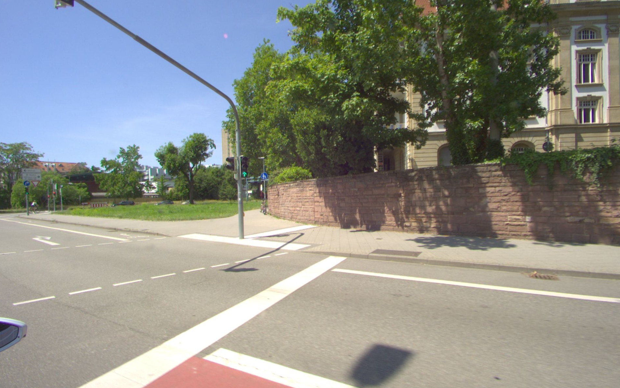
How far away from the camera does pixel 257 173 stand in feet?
144

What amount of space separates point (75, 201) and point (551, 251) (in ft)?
305

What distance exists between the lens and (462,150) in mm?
11551

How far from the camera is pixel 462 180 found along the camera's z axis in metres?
10.9

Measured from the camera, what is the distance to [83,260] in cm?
843

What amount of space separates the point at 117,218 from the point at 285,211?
13.6 metres

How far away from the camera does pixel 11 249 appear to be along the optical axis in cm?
1046

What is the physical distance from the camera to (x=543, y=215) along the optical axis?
9.51m

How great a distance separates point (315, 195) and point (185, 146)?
127ft

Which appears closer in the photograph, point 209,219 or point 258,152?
point 209,219

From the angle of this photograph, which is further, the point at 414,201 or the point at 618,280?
the point at 414,201

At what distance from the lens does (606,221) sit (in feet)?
28.5

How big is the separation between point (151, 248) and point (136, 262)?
9.02 ft

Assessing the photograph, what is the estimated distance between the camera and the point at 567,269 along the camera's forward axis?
254 inches

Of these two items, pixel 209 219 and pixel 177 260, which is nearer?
pixel 177 260

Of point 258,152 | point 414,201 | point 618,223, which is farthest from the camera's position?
point 258,152

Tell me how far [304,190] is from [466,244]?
387 inches

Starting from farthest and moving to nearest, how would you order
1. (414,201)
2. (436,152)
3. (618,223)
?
(436,152)
(414,201)
(618,223)

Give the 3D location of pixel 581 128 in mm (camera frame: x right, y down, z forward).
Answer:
(21781, -5051, 25764)

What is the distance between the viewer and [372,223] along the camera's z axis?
13537 mm

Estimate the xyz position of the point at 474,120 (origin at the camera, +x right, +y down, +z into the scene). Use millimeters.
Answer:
(5475, -2351, 10697)

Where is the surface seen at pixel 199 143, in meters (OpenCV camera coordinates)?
(-16.89, -7.40, 48.93)

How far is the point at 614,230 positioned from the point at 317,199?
36.4 feet
